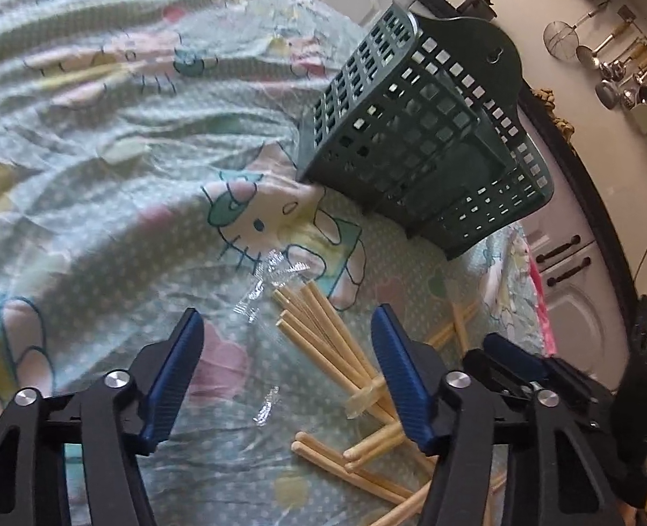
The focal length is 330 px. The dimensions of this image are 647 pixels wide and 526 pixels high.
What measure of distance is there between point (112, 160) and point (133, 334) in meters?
0.083

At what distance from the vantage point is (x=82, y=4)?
14.0 centimetres

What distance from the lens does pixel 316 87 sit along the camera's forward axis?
268 mm

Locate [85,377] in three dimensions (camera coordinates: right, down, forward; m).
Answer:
(-0.083, 0.044, 0.091)

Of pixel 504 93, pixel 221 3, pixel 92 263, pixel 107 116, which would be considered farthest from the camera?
pixel 221 3

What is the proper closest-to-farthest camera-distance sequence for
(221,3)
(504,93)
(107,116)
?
1. (107,116)
2. (504,93)
3. (221,3)

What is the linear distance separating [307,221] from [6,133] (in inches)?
6.91

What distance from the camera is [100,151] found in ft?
0.412

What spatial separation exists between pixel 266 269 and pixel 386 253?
0.325 ft

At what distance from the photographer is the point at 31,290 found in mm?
82

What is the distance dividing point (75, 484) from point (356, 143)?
216 mm

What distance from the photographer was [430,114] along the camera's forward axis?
0.548 ft

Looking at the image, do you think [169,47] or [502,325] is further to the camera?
[502,325]

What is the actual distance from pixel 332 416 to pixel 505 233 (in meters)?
0.380

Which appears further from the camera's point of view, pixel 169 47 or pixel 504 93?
pixel 504 93

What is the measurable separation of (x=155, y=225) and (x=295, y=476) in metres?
0.125

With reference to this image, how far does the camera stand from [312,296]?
0.540 ft

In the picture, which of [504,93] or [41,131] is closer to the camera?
[41,131]

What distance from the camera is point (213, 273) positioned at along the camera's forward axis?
0.143m

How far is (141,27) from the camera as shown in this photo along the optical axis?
175 millimetres

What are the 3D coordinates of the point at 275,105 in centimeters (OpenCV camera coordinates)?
(-3.4, -11.8, 22.7)

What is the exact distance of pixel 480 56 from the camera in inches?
7.54

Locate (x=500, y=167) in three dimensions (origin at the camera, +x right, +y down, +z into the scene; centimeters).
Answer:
(12.3, -6.2, 19.7)
